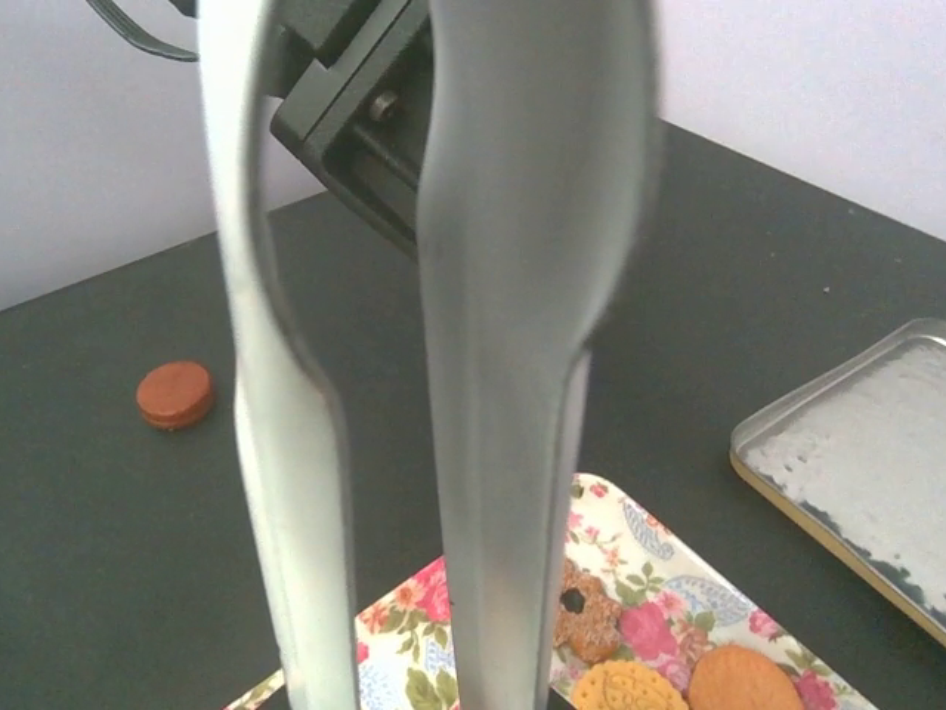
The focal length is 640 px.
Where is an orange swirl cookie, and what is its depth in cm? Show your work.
Position in the image: (739, 681)
Edges: (691, 677), (788, 677)
Apparent span = 788 - 691 = 97 px
Real span ~ 3.8 cm
Depth = focal length * real span / apparent span = 640 * 3.8 / 97 = 25.1 cm
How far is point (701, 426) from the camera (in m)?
0.36
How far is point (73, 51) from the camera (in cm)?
46.1
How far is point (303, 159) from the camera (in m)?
0.14
